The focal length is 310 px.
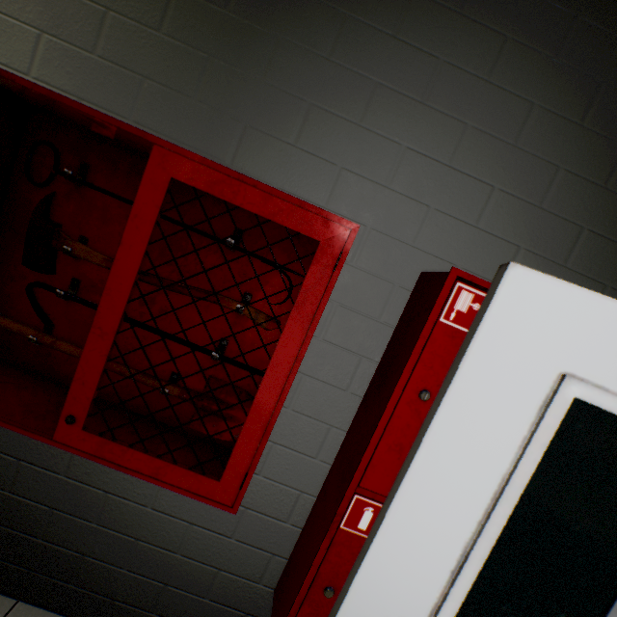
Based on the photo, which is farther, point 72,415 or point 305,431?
point 305,431

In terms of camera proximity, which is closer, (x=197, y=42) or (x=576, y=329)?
(x=576, y=329)

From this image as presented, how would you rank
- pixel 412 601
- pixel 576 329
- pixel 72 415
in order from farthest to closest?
1. pixel 72 415
2. pixel 412 601
3. pixel 576 329

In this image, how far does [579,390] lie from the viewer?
60cm

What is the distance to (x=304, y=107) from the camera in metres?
1.18

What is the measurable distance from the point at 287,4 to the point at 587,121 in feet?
4.01

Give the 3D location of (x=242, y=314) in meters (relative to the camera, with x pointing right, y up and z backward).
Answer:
(-0.26, -0.02, -1.22)

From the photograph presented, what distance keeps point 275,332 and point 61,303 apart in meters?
0.88

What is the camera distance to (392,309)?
127 centimetres

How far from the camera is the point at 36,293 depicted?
1249mm

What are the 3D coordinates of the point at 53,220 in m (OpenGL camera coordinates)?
(-1.00, 0.35, -1.21)

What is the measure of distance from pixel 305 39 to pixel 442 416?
1.37m

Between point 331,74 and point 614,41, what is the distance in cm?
107

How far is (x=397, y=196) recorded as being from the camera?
1.22 meters

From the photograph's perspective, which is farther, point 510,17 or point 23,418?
point 510,17

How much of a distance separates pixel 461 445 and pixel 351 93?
1238 millimetres

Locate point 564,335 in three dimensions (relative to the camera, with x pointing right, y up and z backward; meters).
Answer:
(0.51, -0.06, -0.62)

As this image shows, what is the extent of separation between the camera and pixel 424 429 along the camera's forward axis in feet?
2.31

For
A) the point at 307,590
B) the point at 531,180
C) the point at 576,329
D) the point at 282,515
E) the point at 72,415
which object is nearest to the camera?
the point at 576,329

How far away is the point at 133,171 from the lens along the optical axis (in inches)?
47.0

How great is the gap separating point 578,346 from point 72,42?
185 cm

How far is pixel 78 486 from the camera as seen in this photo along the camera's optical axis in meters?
1.36

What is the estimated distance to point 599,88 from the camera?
3.86 feet
